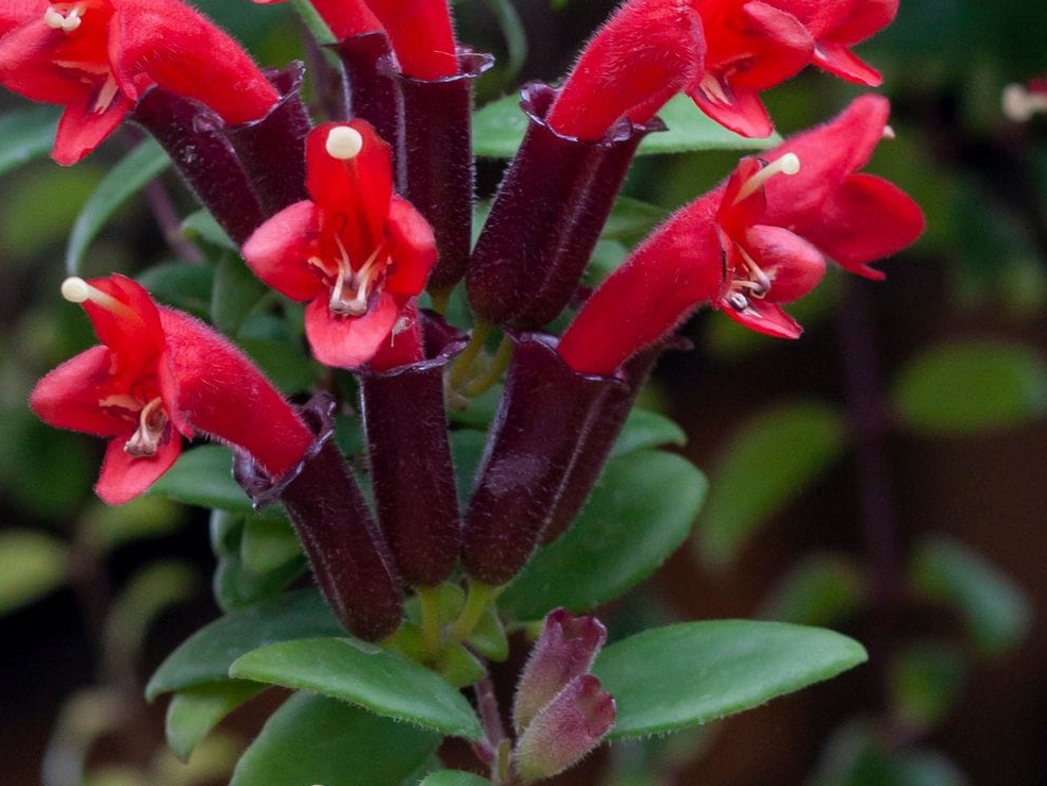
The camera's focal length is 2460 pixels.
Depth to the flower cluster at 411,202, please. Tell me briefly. Seen from the camera, the flower cluster at 411,202 lies at a depth of 23.0 centimetres.
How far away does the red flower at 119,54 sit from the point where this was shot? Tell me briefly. Along the camera's viewing axis, the red flower at 119,54 is 21.2 centimetres out.
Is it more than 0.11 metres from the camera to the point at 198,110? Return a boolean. True
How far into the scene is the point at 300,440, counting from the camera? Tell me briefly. The estimated depth of the point at 300,440 from the camera is 22.2 centimetres.
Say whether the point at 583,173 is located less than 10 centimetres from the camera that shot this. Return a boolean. False
